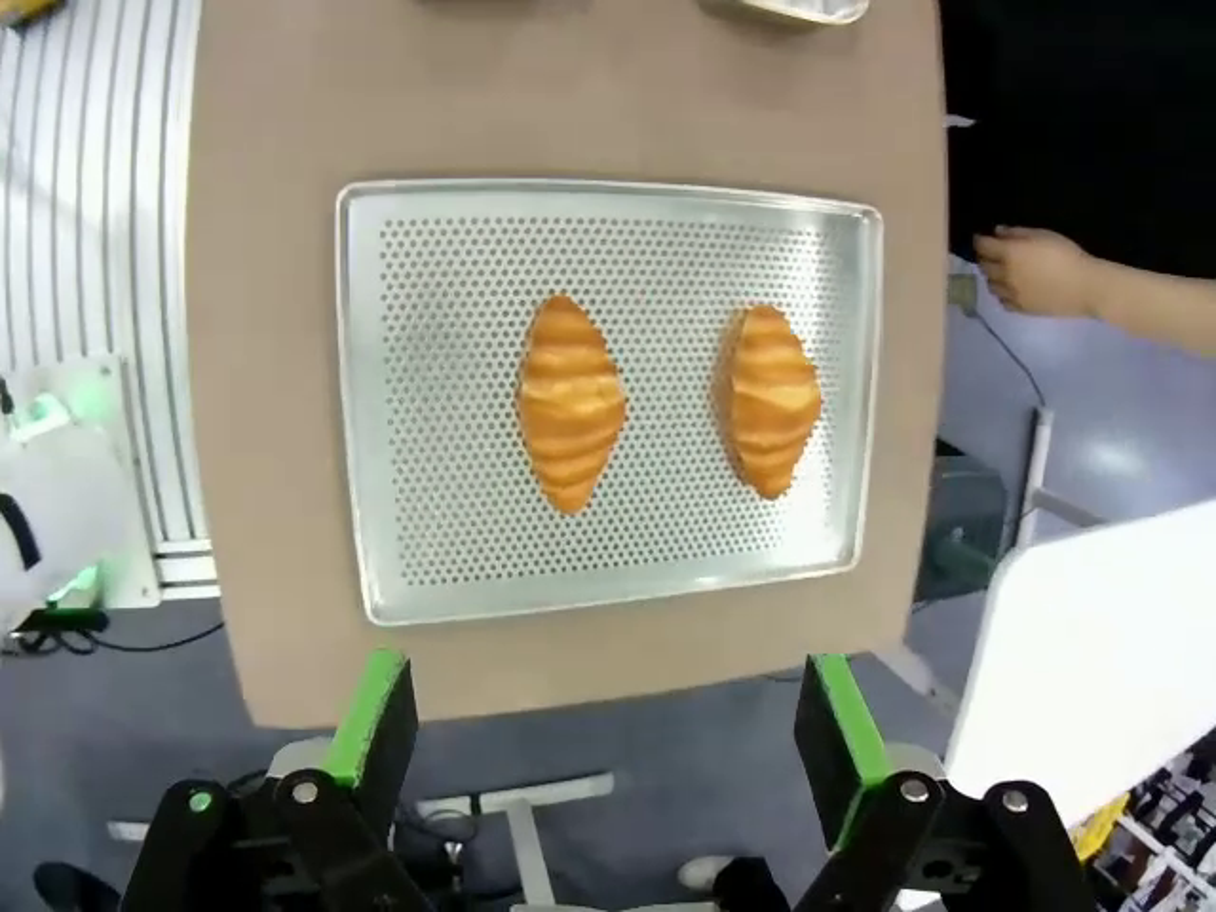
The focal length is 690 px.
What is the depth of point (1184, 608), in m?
0.825
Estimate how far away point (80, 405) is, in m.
0.484
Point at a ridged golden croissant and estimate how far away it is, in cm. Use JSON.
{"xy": [572, 394], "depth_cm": 43.2}
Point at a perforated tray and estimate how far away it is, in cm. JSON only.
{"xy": [449, 265], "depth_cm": 43.4}
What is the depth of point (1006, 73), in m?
0.534
